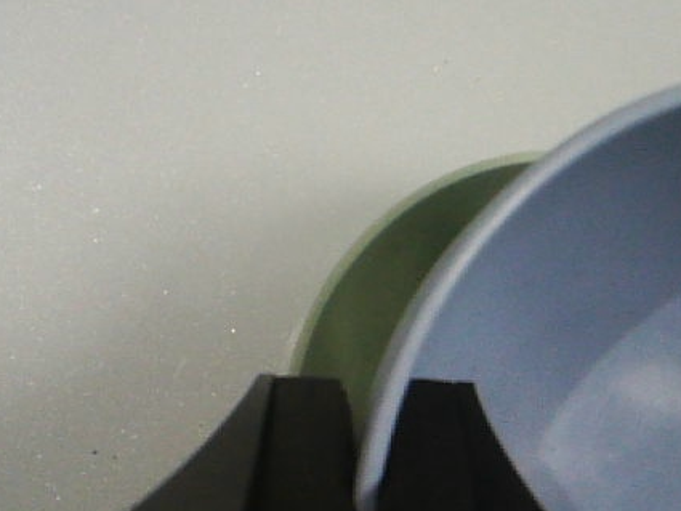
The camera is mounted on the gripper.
Which sits closer to the camera, point x=558, y=233 or point x=332, y=71, in this frame?
Answer:
Point x=558, y=233
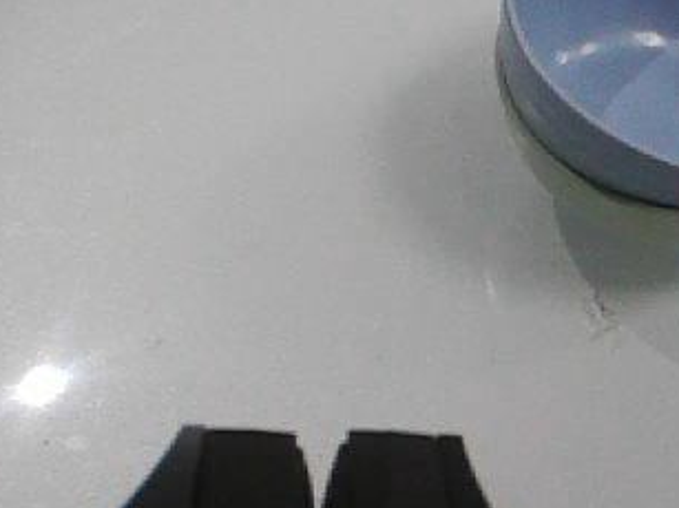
Which sits closer to the camera, point x=512, y=389 or point x=328, y=67, in this frame?
Answer:
Point x=512, y=389
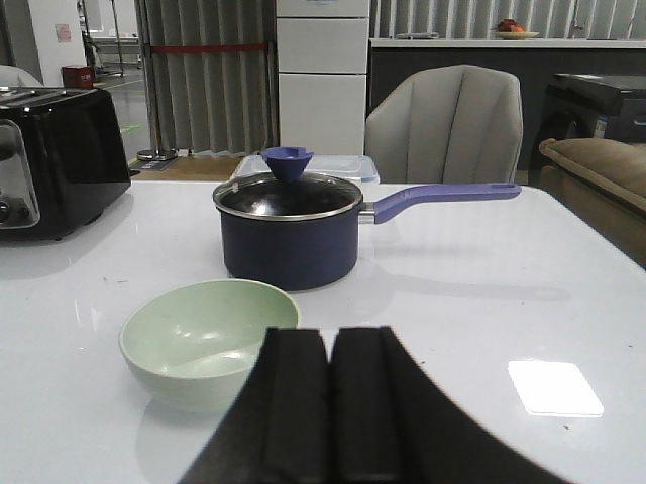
Which sits closer to the camera, point x=289, y=187 or point x=509, y=174, in this frame?
Answer:
Point x=289, y=187
